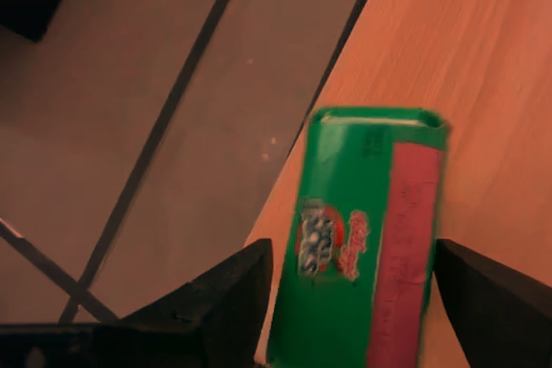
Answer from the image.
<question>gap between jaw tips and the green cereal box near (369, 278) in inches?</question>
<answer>0.9 in</answer>
